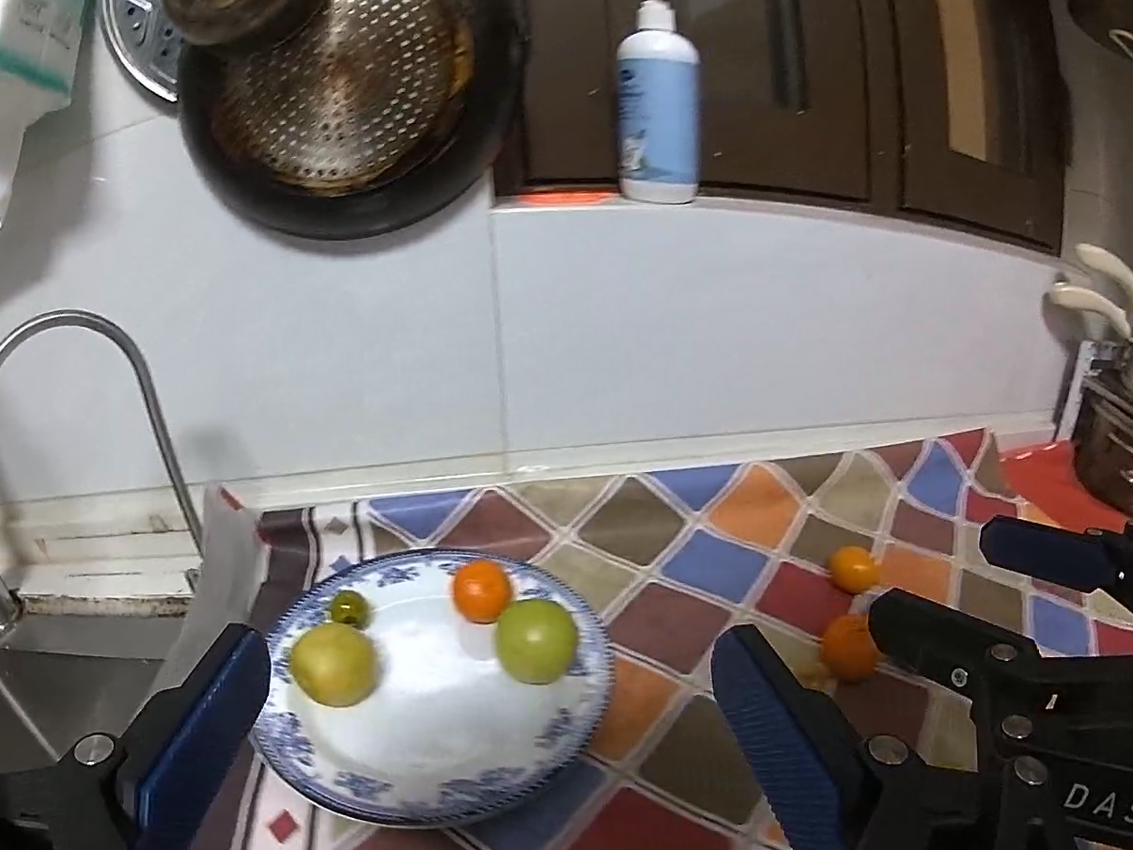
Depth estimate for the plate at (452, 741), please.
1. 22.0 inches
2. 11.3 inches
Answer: 2
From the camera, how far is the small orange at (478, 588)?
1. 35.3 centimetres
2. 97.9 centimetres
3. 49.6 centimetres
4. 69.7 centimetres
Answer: 1
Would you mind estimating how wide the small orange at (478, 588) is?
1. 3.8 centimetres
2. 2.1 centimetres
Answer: 1
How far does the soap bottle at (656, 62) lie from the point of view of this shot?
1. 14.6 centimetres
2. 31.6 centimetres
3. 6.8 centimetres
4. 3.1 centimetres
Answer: 2
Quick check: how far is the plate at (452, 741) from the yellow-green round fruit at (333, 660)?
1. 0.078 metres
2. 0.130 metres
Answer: 1
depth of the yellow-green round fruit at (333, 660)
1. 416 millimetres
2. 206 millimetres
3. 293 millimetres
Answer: 3
